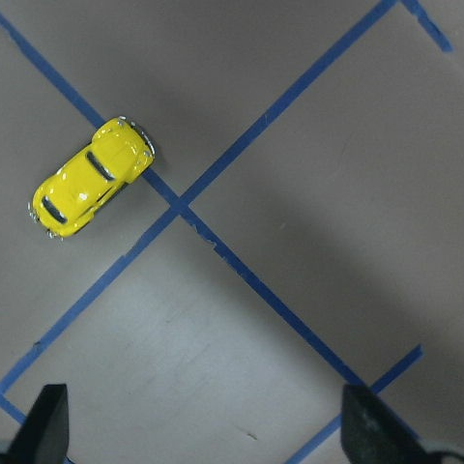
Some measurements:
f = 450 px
Relative to the gripper, how far over to the left or right is the yellow beetle car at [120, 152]? (in inches)
Answer:
left 1.8 inches
Estimate how much forward motion is left before the fingertips draw even with the yellow beetle car. (in inches)
Answer:
7.1 inches
From the hand camera, give the yellow beetle car's vertical offset from the gripper centerline. (in inches)
Answer:
up 3.9 inches
